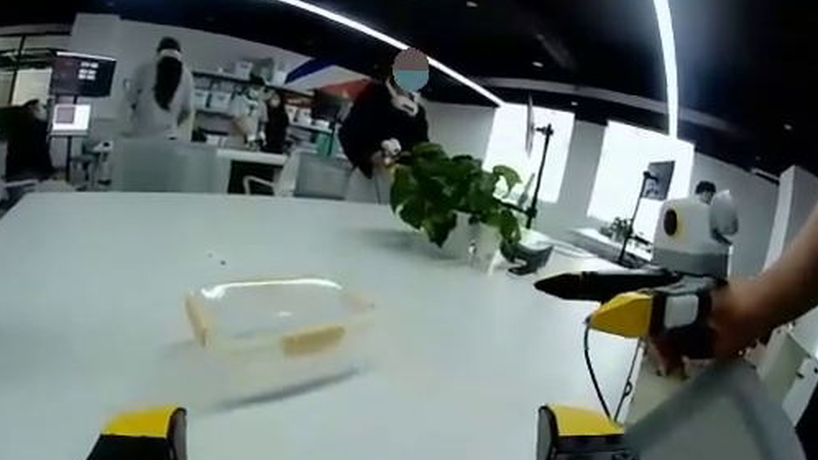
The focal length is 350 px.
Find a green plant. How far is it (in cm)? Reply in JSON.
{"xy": [441, 188], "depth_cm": 82.7}
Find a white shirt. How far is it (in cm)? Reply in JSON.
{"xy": [151, 122], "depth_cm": 192.9}
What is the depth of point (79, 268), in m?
0.391
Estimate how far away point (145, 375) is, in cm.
26.0
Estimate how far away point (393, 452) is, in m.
0.258
